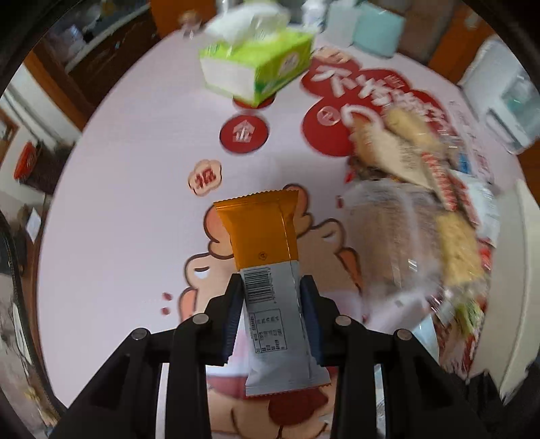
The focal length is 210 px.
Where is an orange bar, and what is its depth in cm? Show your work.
Location: (257, 221)
Opposite edges: (254, 193), (267, 264)
Apparent span = sqrt((267 - 254)^2 + (264 - 193)^2) = 72 px
Real span: about 4.0 cm
Distance from the camera = focal length * real span / apparent span = 210 * 4.0 / 72 = 11.7 cm
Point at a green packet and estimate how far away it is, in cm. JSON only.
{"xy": [252, 70], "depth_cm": 17.4}
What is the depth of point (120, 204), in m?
0.180
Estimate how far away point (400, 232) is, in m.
0.138
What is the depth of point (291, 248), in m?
0.111
